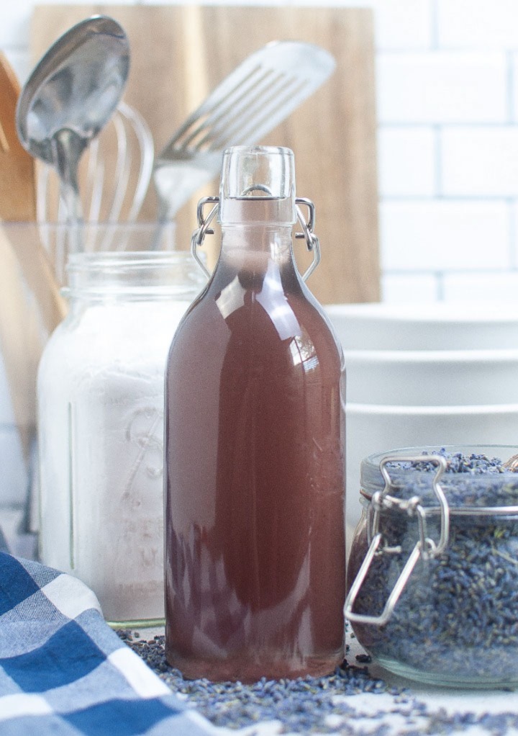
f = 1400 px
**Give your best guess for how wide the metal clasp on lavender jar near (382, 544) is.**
Approximately 0.033 m

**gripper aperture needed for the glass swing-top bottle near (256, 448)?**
Approximately 0.074 m

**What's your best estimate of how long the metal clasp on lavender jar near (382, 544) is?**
Approximately 0.075 m

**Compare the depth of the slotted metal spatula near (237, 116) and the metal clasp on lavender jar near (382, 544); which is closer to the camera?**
The metal clasp on lavender jar

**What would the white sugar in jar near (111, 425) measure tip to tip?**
Approximately 0.176 m

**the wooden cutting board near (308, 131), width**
Approximately 0.261 m

